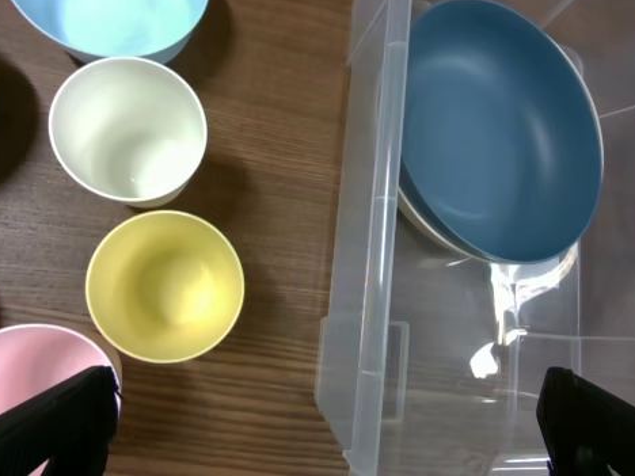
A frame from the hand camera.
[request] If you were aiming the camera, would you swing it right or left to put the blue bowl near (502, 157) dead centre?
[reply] right
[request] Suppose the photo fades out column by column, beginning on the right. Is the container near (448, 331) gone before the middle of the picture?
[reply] yes
